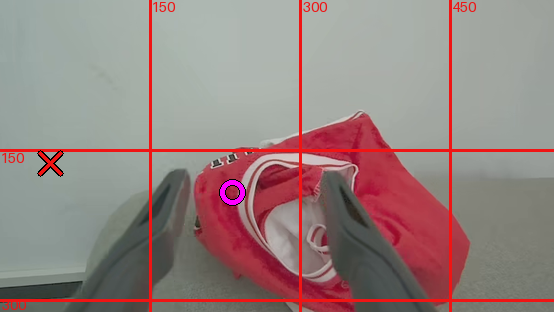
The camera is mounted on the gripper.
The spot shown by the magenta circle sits 24 centimetres from the camera.
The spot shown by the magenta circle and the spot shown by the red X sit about 39 centimetres from each other.
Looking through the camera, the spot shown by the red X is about 48 centimetres away.
